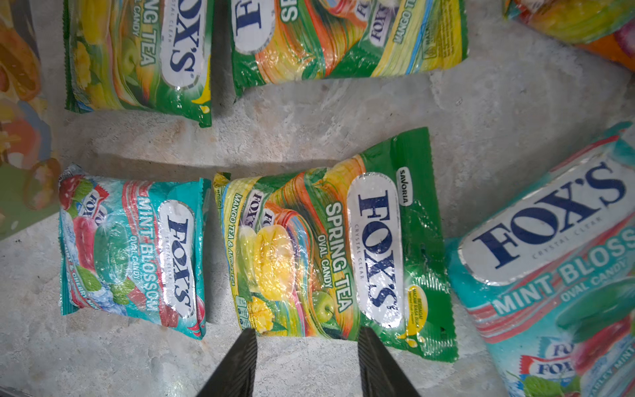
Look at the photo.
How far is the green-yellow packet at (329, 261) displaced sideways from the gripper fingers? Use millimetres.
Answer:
Right: 17 millimetres.
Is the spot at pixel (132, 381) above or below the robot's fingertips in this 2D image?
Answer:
Below.
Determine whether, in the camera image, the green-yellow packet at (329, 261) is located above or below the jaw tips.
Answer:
Above.
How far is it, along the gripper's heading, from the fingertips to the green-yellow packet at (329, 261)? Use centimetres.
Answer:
About 5.9 centimetres.
